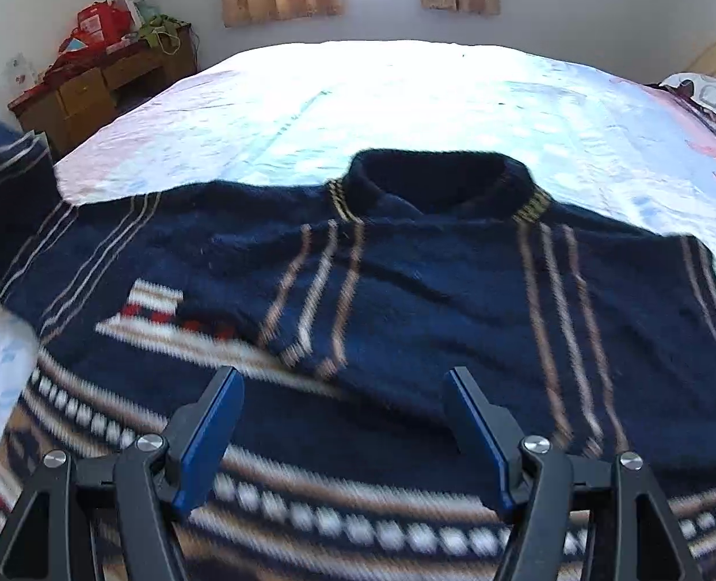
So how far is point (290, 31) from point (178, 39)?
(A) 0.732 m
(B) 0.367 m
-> (A)
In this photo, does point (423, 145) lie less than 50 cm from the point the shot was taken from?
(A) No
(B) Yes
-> (B)
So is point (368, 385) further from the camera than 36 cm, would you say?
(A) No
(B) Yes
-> (A)
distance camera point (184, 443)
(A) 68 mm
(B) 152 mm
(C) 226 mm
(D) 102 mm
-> (A)
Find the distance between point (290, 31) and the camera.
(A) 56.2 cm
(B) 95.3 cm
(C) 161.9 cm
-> (C)
